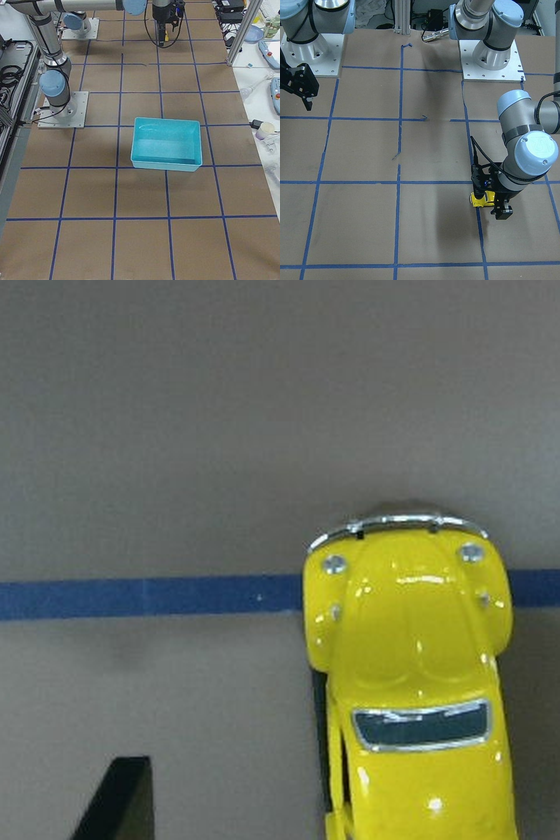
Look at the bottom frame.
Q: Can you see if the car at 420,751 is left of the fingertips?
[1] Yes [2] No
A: 2
